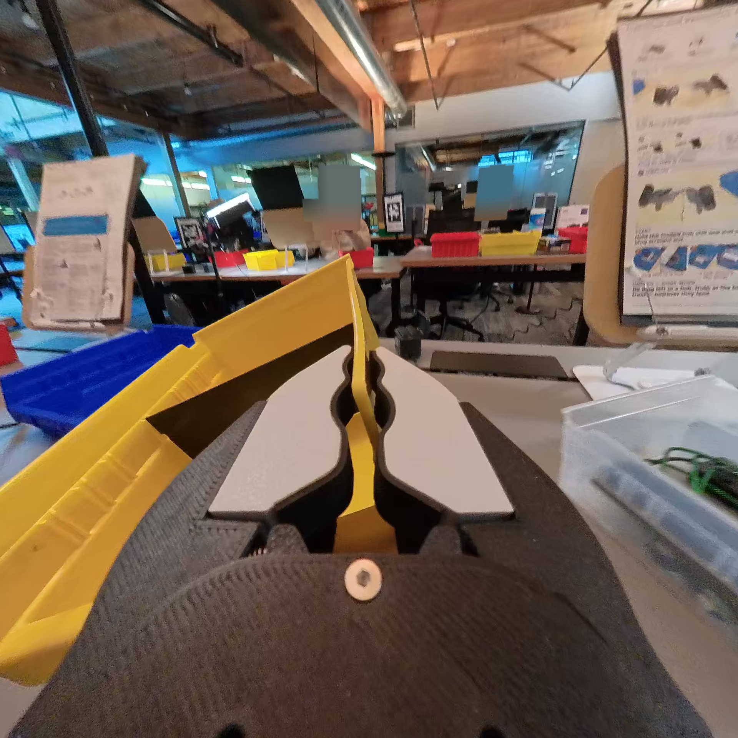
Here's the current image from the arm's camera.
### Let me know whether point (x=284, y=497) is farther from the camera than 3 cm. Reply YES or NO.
YES

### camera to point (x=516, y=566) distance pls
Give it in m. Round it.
0.06 m

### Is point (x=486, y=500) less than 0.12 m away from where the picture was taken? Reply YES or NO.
YES

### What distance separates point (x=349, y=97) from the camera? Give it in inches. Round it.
188 in

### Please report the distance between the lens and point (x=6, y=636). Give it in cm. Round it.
14 cm

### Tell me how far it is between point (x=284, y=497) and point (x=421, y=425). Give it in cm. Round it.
4 cm

